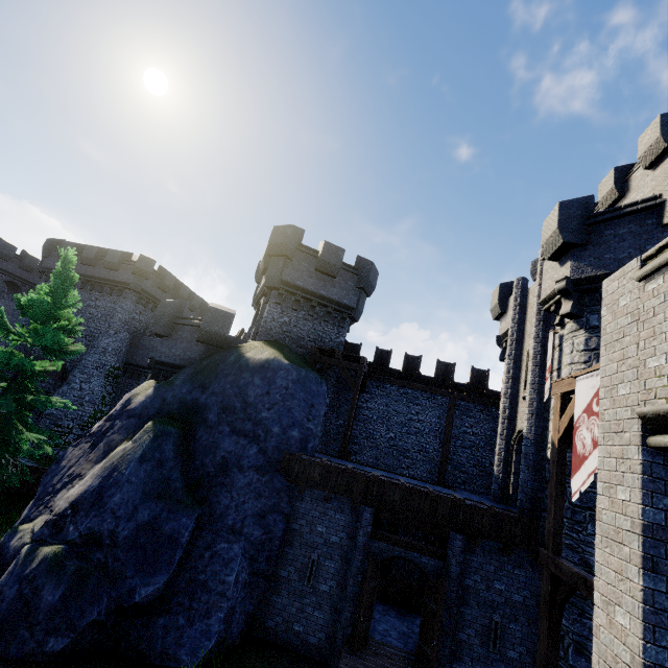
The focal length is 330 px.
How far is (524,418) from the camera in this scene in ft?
47.9

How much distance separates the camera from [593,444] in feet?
22.6

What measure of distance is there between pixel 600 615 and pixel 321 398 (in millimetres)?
11682

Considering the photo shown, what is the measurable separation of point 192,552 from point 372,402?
1185 cm

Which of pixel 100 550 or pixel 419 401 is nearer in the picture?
pixel 100 550

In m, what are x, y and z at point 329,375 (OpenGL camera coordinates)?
(-0.27, -2.37, -19.17)

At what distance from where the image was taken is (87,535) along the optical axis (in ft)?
31.8

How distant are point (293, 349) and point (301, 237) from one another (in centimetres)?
654

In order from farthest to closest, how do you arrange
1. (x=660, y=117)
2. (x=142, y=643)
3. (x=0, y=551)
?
(x=660, y=117)
(x=0, y=551)
(x=142, y=643)

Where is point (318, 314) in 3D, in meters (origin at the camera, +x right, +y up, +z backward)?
(-0.89, 1.13, -19.56)

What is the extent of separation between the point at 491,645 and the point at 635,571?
29.4 ft

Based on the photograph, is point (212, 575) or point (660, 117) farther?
point (660, 117)

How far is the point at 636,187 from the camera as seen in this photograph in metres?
16.2

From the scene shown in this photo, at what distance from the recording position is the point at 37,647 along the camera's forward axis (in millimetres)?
8266

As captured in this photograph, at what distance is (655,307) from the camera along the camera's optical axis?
189 inches

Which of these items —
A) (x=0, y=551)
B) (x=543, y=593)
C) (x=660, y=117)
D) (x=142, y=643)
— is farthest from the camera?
(x=660, y=117)

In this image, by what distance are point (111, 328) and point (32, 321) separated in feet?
49.0

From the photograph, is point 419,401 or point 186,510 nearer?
point 186,510

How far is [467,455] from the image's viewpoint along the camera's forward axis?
18359mm

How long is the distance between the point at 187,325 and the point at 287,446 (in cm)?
885

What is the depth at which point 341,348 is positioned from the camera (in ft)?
64.8

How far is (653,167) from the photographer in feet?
49.8

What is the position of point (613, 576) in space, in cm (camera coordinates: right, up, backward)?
(383, -333, -458)
